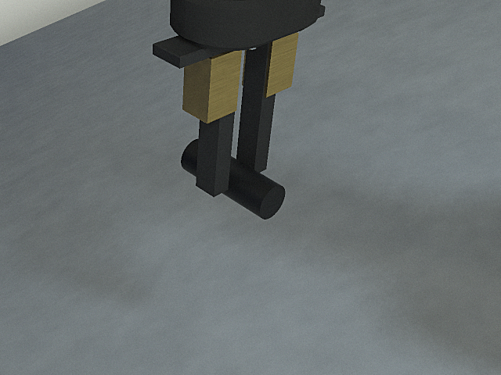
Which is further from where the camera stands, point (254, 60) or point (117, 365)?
point (117, 365)

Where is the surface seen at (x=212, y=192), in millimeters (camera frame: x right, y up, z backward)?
(-21, -3, -405)

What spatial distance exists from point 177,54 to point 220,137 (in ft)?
0.211

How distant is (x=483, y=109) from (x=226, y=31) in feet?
1.764

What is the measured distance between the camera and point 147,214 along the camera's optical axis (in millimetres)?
930

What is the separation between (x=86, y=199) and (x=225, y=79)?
0.763 metres

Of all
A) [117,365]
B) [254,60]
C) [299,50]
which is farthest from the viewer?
[299,50]

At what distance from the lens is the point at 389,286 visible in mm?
577

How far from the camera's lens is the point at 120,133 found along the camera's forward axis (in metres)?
1.355

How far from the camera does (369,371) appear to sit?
498 millimetres

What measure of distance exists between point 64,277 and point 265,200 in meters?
0.519

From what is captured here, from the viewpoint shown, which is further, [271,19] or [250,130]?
[250,130]

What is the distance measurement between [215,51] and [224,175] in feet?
0.265

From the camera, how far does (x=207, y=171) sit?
40.1 cm

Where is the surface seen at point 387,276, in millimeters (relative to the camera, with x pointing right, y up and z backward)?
(110, -71, -591)

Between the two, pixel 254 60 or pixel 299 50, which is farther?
pixel 299 50

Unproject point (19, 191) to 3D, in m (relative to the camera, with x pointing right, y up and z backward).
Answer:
(-0.402, -0.006, -1.281)

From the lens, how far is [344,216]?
27.96 inches

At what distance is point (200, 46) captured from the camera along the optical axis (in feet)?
1.117

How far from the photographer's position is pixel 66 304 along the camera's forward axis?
0.791m

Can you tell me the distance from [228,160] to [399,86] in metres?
0.621

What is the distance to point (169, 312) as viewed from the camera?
0.683m

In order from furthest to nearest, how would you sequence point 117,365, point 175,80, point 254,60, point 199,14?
point 175,80 → point 117,365 → point 254,60 → point 199,14
